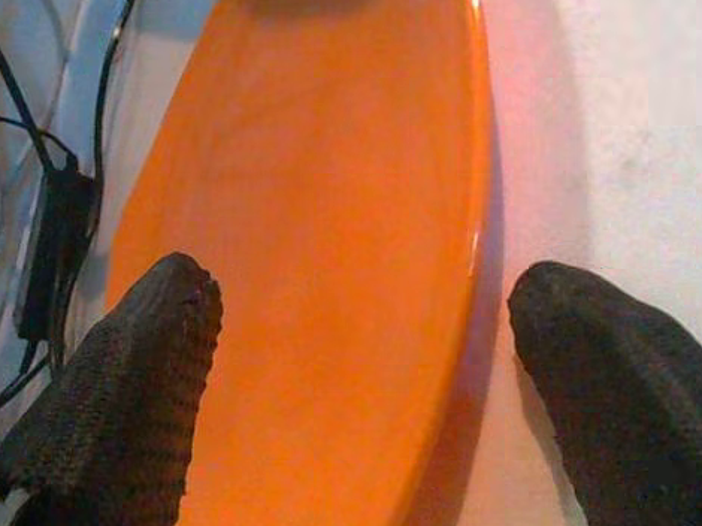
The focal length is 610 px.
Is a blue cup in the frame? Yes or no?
no
The plate @ (x=329, y=214) is how far from the camera? Not visible? Then just say 'none'.
175 mm
Answer this for the image: the spot at pixel (x=56, y=335) closer to the camera than the spot at pixel (x=626, y=111)? Yes or no?
no
